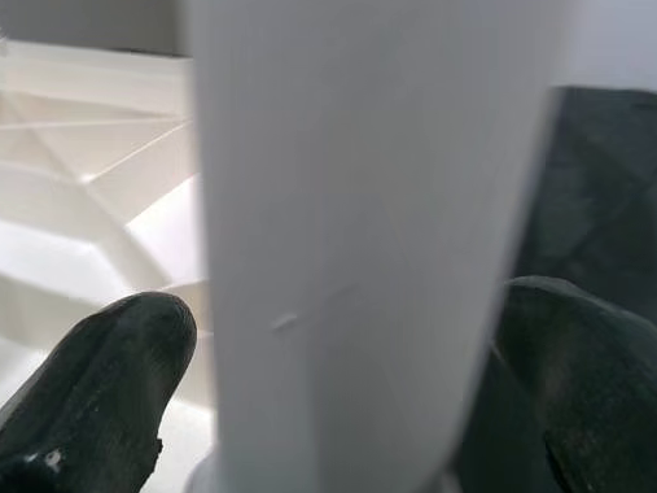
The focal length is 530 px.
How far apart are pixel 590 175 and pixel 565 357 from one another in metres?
0.235

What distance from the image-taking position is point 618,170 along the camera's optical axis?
0.291 m

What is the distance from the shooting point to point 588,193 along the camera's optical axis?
263 millimetres

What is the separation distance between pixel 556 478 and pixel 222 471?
0.050 metres

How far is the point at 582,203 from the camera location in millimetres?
254

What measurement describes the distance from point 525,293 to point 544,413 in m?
0.019

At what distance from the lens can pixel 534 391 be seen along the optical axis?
3.31 inches

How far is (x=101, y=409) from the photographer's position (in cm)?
6.3

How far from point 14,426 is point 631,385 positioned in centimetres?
7.4

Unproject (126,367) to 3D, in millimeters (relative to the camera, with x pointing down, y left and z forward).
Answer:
(17, 28, 70)

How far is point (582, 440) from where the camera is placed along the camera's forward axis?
72 mm

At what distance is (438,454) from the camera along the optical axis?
0.233 ft

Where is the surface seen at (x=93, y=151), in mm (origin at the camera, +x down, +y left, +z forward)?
(-52, 128, 276)

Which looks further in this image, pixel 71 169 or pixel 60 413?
pixel 71 169

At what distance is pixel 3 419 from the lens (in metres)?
0.058

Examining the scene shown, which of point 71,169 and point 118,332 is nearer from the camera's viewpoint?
point 118,332

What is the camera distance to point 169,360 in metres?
0.085

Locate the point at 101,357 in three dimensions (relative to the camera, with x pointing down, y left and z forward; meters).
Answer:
(0.015, 0.030, 0.067)

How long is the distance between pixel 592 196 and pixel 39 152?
0.924 feet
